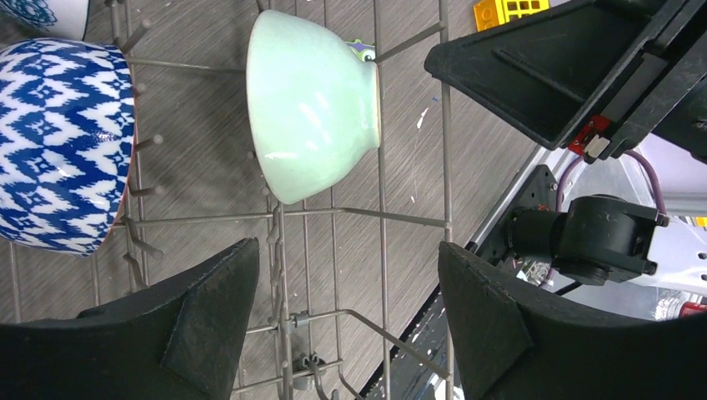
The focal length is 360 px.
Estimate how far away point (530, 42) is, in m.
0.17
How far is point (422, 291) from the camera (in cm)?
40.4
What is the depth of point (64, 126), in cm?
14.9
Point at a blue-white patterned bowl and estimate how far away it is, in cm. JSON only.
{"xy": [67, 102], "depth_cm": 15.0}
